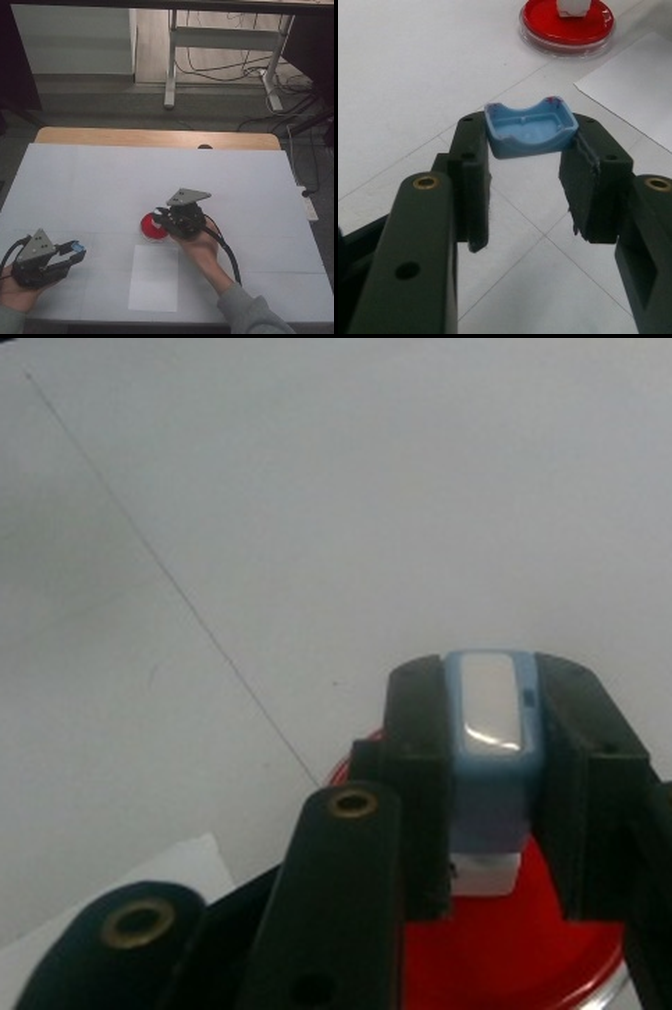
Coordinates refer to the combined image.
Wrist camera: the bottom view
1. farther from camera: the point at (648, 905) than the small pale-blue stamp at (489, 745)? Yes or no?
No.
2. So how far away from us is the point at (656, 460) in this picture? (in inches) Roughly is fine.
From the viewpoint of this photo, the point at (656, 460) is 9 in away.
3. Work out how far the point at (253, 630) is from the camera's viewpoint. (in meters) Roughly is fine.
The distance between the lens and the point at (253, 630) is 0.21 m.
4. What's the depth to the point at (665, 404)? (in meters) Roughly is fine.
Along the camera's viewing axis, the point at (665, 404) is 0.25 m out.
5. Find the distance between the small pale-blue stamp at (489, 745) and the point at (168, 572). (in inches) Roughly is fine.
Measured in 3D, the distance from the small pale-blue stamp at (489, 745) to the point at (168, 572) is 7 in.
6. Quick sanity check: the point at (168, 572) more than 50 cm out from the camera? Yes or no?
No.
